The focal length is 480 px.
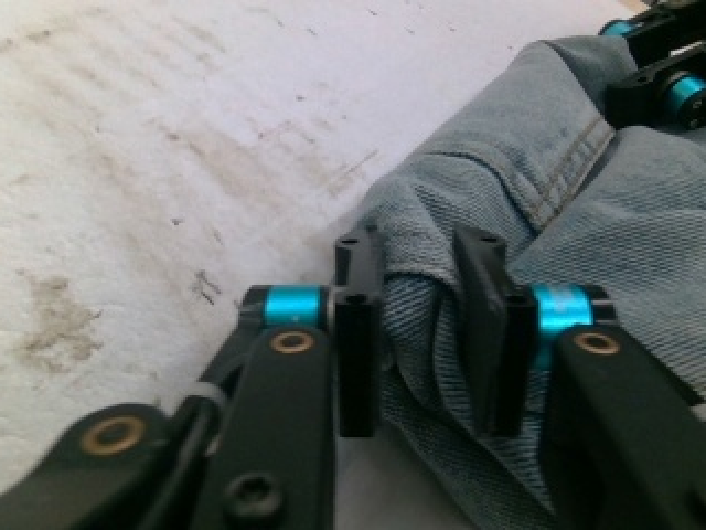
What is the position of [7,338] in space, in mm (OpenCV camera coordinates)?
(-70, 15, 99)

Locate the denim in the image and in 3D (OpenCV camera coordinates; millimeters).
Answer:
[678, 219], at (77, -11, 109)

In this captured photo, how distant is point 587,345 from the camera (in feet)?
0.238

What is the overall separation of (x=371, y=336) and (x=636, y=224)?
0.075m

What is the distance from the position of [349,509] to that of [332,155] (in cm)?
10.3

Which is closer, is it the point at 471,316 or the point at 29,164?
the point at 471,316

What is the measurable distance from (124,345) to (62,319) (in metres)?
0.014

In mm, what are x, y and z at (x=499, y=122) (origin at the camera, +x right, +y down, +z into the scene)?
(48, -47, 155)

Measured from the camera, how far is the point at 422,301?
98 mm

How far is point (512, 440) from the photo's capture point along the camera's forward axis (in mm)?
89

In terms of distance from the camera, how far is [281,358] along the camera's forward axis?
0.069 m

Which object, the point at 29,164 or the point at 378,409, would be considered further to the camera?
the point at 29,164

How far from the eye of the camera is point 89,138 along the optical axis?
13.3 centimetres

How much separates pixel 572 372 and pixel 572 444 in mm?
11

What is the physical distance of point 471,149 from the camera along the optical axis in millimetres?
138

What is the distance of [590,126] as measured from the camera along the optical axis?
0.165m

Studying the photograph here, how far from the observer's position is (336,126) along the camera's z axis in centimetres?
16.6

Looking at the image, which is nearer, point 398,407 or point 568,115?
point 398,407
